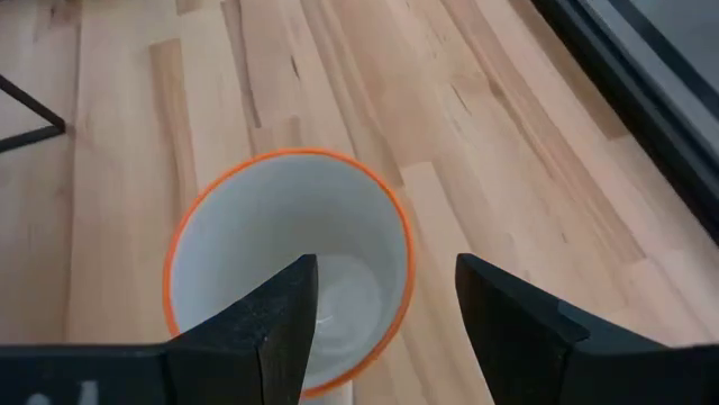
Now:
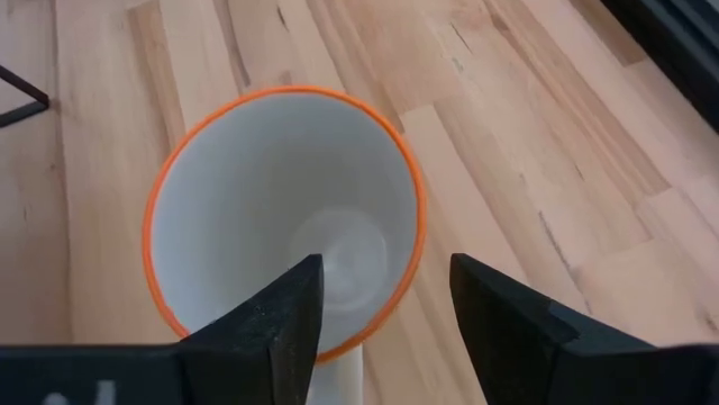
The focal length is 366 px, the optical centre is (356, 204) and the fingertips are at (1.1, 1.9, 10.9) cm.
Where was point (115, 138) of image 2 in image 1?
[126, 169]
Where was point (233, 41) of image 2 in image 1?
[246, 82]
